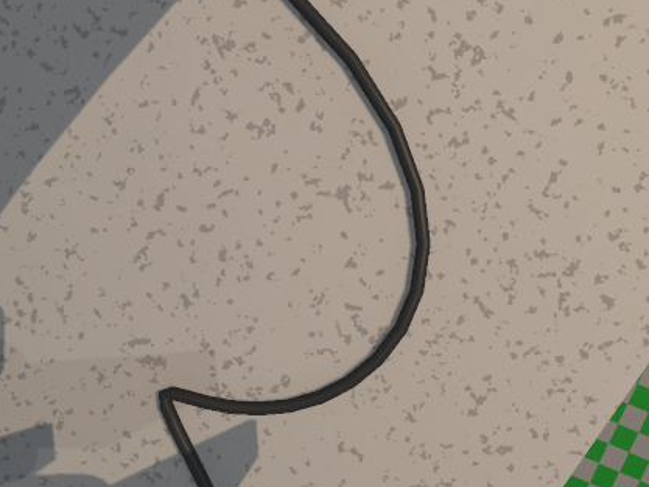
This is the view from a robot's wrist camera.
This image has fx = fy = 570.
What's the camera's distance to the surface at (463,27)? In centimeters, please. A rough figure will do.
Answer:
26 cm
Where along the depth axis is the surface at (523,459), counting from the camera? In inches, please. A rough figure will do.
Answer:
11 in
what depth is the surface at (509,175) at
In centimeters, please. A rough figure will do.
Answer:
27 cm
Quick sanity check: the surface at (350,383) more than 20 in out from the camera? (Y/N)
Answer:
N
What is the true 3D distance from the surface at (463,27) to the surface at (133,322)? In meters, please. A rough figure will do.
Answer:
0.21 m
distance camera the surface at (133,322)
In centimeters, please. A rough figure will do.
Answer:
28 cm
